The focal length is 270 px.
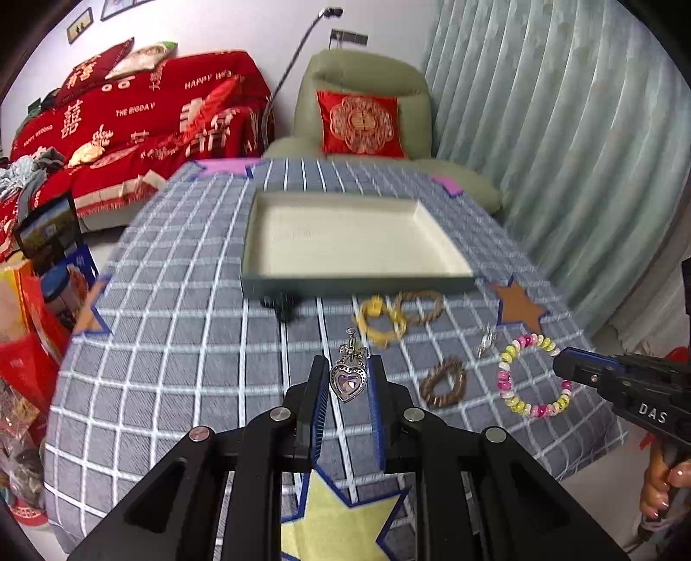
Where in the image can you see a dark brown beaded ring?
[445,382]

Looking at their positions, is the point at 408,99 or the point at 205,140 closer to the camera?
the point at 205,140

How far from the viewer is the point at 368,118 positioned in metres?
1.053

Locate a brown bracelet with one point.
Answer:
[421, 304]

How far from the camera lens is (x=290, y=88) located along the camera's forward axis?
1.298 metres

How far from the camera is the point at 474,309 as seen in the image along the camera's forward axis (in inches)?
12.83

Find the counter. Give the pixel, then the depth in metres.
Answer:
[173, 345], 0.214 metres

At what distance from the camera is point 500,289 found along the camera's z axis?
0.372 metres

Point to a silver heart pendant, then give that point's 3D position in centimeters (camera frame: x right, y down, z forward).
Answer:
[348,381], at (0.0, 4.1, 12.3)

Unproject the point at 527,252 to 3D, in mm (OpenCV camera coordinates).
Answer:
(701, -167, 868)

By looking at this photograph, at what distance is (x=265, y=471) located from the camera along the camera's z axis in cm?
4.9

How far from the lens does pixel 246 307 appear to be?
26.5 centimetres

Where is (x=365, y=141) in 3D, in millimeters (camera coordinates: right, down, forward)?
(77, -702, 1070)

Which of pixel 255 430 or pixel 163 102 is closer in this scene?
pixel 255 430

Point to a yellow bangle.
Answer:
(380, 322)

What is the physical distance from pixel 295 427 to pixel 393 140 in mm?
1326

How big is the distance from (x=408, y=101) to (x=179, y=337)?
1.544 metres

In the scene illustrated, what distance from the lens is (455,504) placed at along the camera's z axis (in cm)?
3.9

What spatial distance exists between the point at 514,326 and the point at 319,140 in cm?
115.9

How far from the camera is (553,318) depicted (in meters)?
0.351

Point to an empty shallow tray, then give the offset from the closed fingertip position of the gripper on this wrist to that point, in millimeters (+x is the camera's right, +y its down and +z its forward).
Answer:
[359, 283], offset (11, -48, 154)

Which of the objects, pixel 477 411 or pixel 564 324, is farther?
pixel 564 324

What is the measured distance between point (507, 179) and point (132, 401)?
1.322 meters
